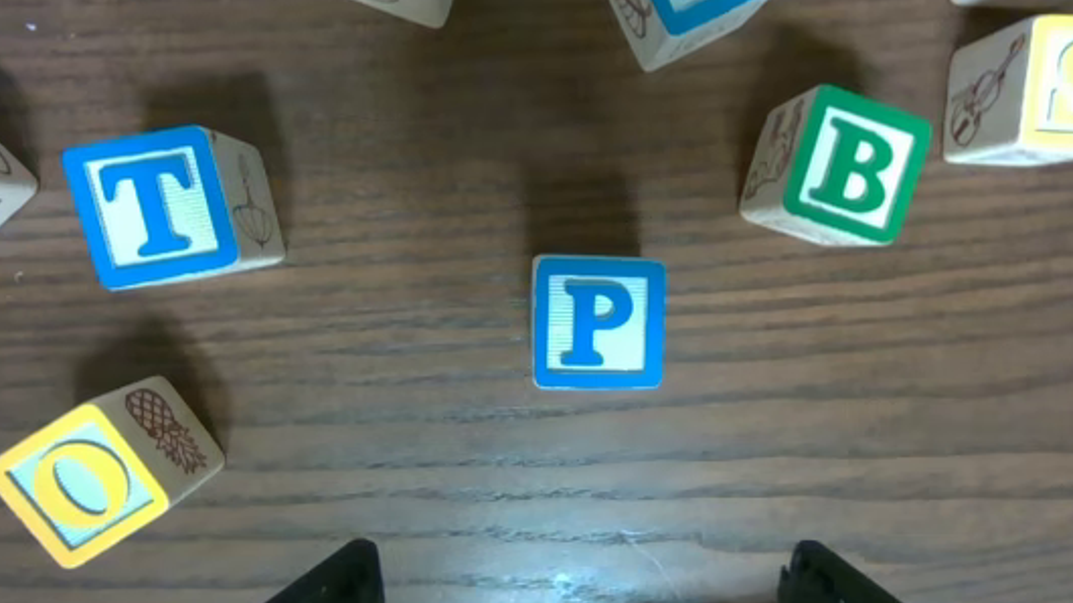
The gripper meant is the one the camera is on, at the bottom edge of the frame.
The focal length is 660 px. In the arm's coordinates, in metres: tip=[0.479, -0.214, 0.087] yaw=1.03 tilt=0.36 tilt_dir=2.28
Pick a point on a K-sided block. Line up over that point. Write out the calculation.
K-sided block: at (1047, 79)
Where the gripper would land: (536, 429)
Offset right in the picture ≈ 0.117 m
Offset up in the picture ≈ 0.090 m
Picture right, in the arm's axes = (cos(yaw), sin(yaw)) = (cos(1.03), sin(1.03)) = (0.515, 0.857)
Picture up, in the arm's axes = (-sin(yaw), cos(yaw)) = (-0.857, 0.515)
Move = offset right × picture right + offset up × picture up = 0.117 × (0.515, 0.857) + 0.090 × (-0.857, 0.515) = (-0.017, 0.147) m
Target = tip + move = (0.479, -0.214) + (-0.017, 0.147) = (0.462, -0.067) m
Distance to move = √((-0.017)² + 0.147²) = 0.148 m
Lined up before moving (within 0.02 m)? 0.148 ≥ 0.02, so no
